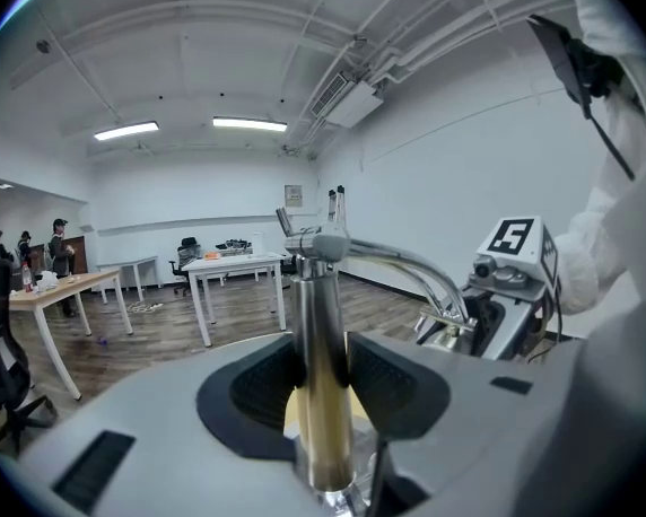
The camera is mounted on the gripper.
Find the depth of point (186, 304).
about 2195 millimeters
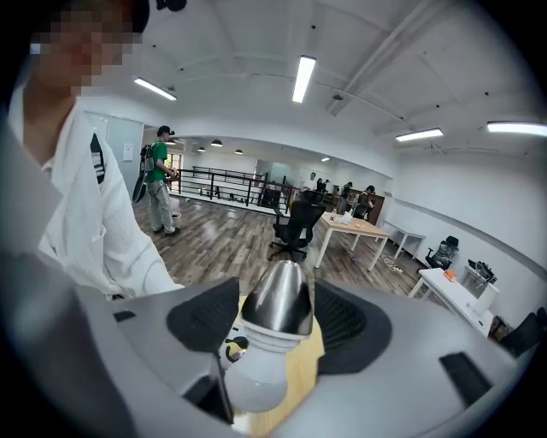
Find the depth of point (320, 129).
about 3235 millimeters
